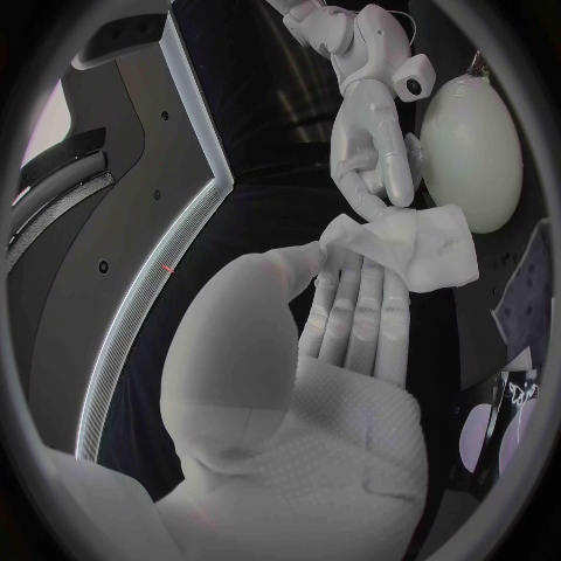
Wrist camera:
Prompt: ok so the spot at pixel x=284, y=139 and the spot at pixel x=145, y=292, which one is further away from the camera in this shot
A) the spot at pixel x=284, y=139
B) the spot at pixel x=145, y=292
Response: A

Prompt: How far does the spot at pixel x=296, y=145 lie from the point of view of this shot?
A) 106.5 centimeters
B) 50.7 centimeters
Response: A

Prompt: Find the distance between the spot at pixel x=191, y=268 and the camera.
A) 204.5 centimeters
B) 102.3 centimeters
Response: B

Prompt: ok so the spot at pixel x=182, y=283 and the spot at pixel x=284, y=150, which one is further away from the camera in this shot
A) the spot at pixel x=182, y=283
B) the spot at pixel x=284, y=150
Response: B

